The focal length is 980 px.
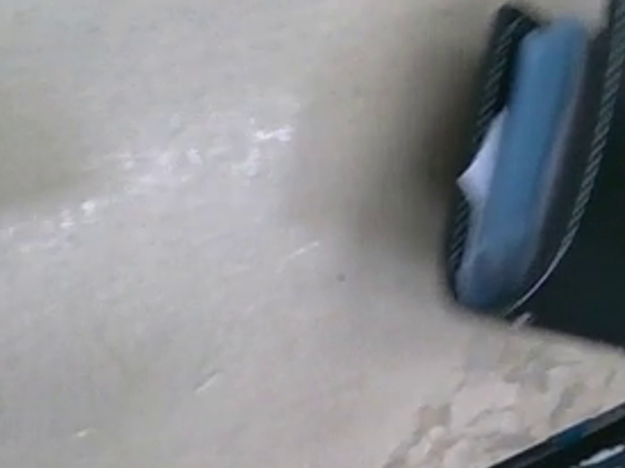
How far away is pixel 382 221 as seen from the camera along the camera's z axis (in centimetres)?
24.8

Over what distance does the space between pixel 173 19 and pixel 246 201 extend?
0.04 meters

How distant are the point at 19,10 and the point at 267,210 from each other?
0.07 metres

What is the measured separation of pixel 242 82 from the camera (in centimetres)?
21.9

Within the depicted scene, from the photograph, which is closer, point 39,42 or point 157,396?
point 39,42

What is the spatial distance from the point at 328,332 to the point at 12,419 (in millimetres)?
79

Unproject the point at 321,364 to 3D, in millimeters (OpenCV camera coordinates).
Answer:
(3, 34, 252)

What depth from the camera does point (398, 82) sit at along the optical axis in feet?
0.78

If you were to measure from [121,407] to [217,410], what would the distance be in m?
0.03

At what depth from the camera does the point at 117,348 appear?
22.2 centimetres

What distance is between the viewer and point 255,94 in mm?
220

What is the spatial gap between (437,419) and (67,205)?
12.7cm

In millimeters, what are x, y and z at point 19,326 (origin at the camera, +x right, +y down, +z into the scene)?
(-61, 20, 209)

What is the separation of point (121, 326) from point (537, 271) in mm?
92

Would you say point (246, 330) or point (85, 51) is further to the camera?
point (246, 330)

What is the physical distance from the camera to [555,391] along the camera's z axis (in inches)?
11.87

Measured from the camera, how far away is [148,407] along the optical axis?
23.0 cm

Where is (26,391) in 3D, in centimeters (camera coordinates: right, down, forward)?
(-6.1, 3.4, 21.4)

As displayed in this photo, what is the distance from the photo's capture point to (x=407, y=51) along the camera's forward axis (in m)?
0.24

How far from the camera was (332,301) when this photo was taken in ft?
0.81
